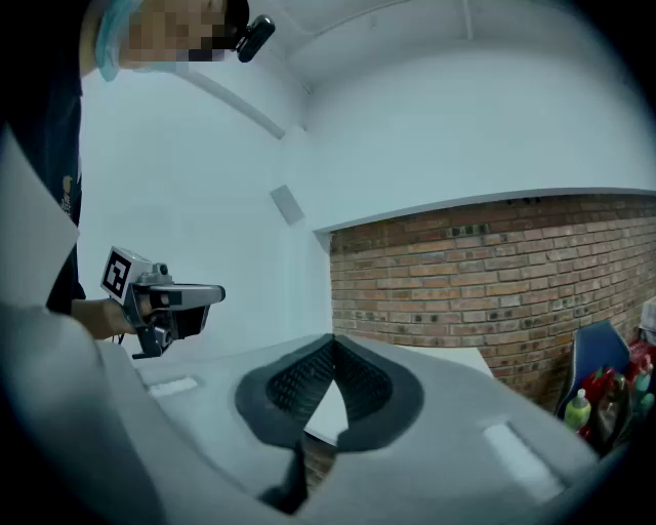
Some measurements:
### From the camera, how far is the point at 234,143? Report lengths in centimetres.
70.4

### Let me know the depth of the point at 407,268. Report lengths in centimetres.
76.0

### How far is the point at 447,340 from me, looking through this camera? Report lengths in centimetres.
60.0

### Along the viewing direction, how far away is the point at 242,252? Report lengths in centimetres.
71.5

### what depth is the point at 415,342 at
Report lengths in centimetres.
68.3

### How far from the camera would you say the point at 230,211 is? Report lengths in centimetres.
68.2

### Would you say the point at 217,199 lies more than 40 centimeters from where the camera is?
Yes

